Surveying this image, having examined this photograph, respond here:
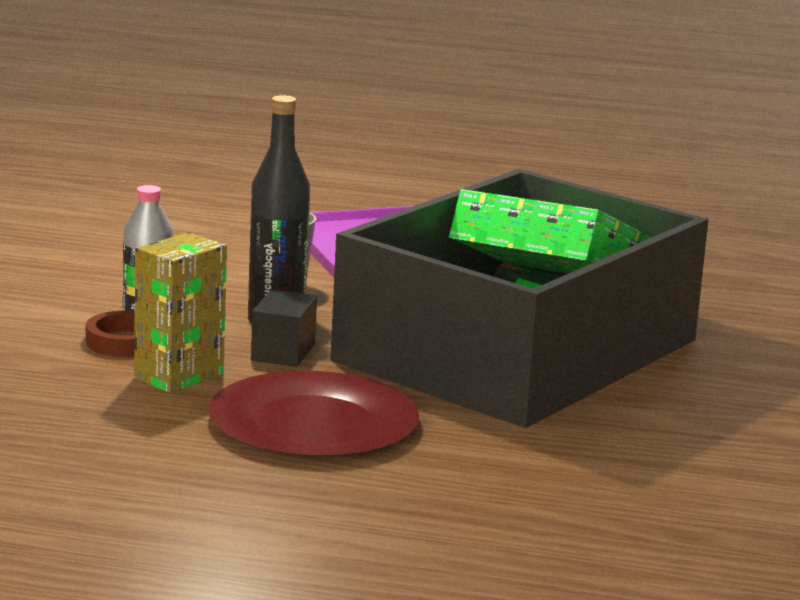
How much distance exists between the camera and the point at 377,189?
3366mm

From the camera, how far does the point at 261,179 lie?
2.722 meters

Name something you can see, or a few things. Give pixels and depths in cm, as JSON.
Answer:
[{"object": "plate", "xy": [313, 412], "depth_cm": 251.8}]

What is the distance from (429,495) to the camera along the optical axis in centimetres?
233.2

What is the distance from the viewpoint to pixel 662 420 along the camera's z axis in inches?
100.83

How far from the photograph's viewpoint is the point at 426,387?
2.597 m

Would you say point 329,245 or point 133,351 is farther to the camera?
point 329,245

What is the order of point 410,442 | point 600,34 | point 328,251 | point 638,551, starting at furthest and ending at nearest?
point 600,34, point 328,251, point 410,442, point 638,551

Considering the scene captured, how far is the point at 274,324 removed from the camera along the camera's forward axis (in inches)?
104.13

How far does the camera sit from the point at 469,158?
355.4cm

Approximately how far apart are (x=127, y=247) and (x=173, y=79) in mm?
1252

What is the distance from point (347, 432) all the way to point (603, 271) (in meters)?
0.375

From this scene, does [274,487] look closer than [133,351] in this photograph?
Yes

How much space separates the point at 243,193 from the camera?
3.310 meters

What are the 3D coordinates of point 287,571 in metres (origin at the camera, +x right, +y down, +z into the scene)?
(-0.114, 0.275, 2.149)

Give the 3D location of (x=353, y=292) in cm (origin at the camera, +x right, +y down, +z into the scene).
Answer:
(-5.8, -0.9, 263.1)

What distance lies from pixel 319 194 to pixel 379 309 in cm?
74.3

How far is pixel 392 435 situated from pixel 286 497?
189mm
